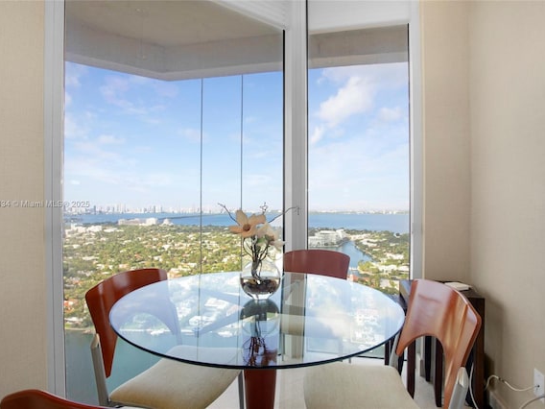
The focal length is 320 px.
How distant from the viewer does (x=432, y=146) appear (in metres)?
2.31

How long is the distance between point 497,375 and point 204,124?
2539 millimetres

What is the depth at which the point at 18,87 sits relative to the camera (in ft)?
5.41

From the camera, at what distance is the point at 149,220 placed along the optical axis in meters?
2.17

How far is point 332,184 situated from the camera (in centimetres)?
264

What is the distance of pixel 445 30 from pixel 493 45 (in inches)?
19.1

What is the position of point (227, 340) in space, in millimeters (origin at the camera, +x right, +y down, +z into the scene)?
(-152, 463, 1076)

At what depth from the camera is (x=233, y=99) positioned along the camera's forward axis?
2.51m

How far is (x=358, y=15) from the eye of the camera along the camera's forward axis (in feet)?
8.43

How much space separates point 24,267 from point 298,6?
267cm

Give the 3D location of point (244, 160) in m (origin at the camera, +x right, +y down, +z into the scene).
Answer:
(-0.23, -0.36, 2.58)

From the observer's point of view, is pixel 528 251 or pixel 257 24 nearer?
pixel 528 251

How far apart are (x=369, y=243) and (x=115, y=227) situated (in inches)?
75.1

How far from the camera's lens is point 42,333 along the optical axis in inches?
68.5

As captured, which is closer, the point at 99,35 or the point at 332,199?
the point at 99,35

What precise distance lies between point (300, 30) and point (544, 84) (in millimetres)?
1782

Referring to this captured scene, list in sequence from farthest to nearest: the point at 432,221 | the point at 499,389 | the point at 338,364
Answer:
the point at 432,221, the point at 499,389, the point at 338,364

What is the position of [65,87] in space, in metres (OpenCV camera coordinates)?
(-1.22, -0.69, 1.86)

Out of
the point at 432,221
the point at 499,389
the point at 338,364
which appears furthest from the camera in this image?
the point at 432,221

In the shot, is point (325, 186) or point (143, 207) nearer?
point (143, 207)

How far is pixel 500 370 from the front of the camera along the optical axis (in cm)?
186

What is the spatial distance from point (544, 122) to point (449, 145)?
2.68 feet

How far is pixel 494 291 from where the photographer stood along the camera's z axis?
1.92 metres
